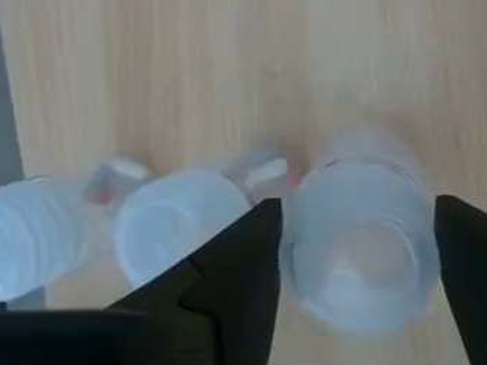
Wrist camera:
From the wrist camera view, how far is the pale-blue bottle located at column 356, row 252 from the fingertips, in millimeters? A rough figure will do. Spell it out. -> fourteen millimetres
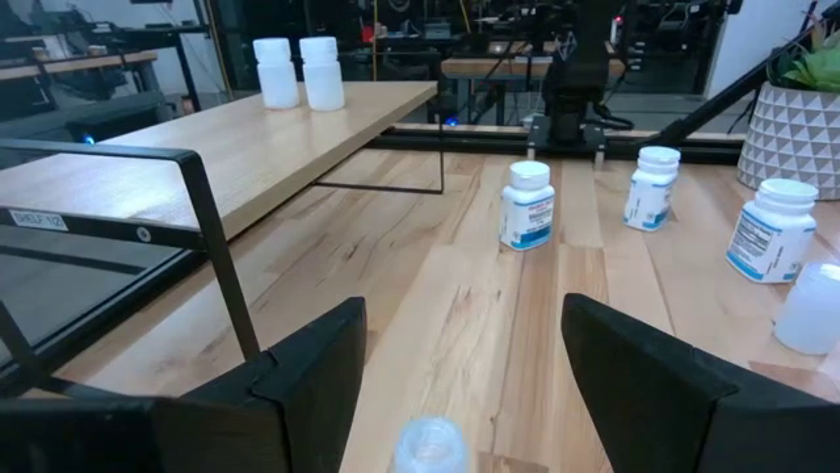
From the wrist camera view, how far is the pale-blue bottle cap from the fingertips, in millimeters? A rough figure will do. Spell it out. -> one hundred five millimetres
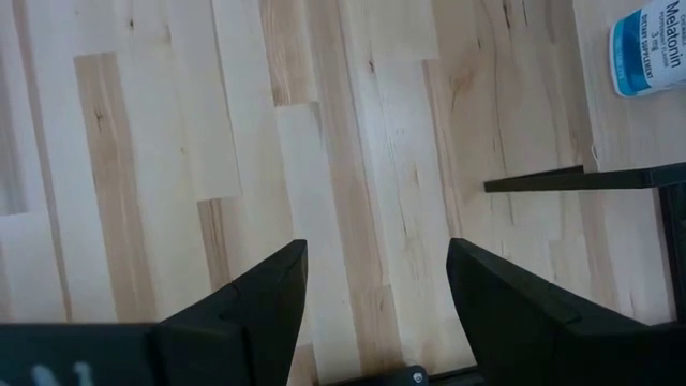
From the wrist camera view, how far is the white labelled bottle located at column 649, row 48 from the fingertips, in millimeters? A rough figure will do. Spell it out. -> two hundred four millimetres
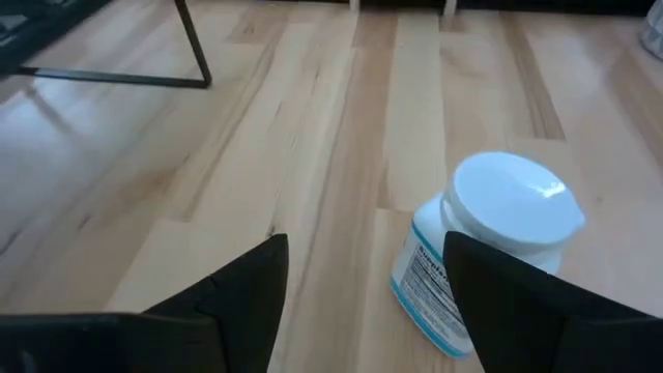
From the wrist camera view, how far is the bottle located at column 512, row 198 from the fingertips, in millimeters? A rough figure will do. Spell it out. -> forty-eight millimetres
